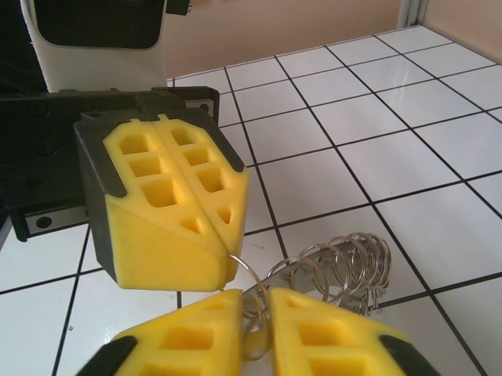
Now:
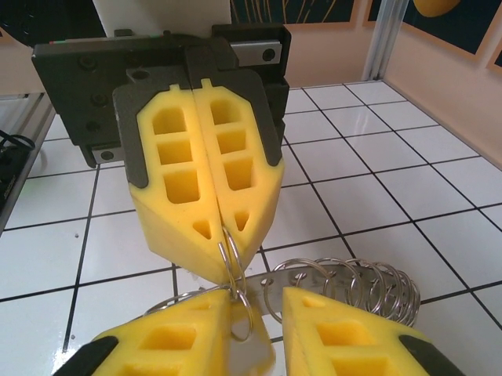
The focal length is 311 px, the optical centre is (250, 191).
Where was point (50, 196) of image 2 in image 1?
hidden
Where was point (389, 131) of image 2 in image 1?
[431, 79]
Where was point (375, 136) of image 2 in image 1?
[415, 87]
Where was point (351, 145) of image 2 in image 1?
[383, 100]
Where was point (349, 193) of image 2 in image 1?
[382, 153]
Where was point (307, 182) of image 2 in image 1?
[332, 145]
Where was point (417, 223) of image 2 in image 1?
[470, 182]
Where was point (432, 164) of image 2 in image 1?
[489, 111]
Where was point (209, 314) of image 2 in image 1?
on the gripper
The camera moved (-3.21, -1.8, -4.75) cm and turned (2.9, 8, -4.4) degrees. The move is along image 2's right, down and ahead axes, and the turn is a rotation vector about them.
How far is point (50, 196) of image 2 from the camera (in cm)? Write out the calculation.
Same point in image 1: hidden, so can't triangulate
Depth ~ 41.8 cm
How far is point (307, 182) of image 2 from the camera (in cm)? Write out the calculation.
Same point in image 1: (332, 145)
Lens distortion: small
Corrected for the turn = (332, 145) rotated by (-2.9, -8, 4.4) degrees = (289, 167)
Shift in x = 289 - 307 = -18 px
Pixels from centre = 289 - 250 = 39 px
Depth = (focal length * move right - pixels from centre * move ahead) / shift = (311 * (-3.21) - 39 * (-4.75)) / (-18) = (-998.31 - (-185.25)) / (-18) = -813.06 / (-18) = 45.2 cm
